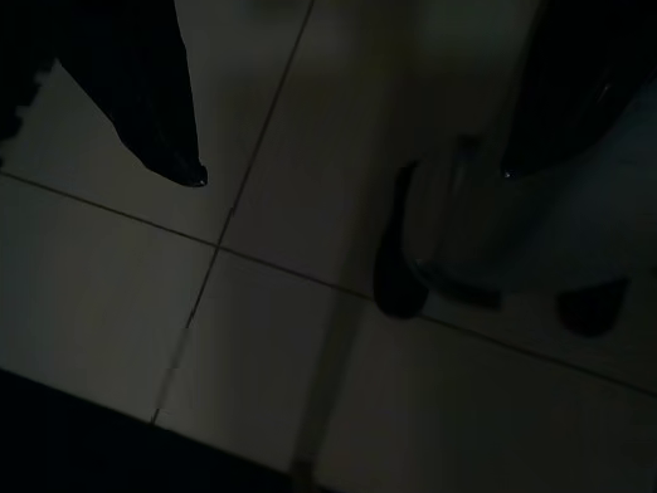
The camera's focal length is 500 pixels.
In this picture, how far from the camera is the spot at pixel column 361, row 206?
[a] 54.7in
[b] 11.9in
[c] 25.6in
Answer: c
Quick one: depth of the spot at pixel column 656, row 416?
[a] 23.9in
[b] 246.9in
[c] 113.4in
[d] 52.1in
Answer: a
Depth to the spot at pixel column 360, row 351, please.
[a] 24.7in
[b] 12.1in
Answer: a
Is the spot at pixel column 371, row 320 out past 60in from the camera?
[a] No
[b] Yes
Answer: a
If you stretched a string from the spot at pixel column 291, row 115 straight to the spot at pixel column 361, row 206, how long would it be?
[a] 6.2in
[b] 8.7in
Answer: a
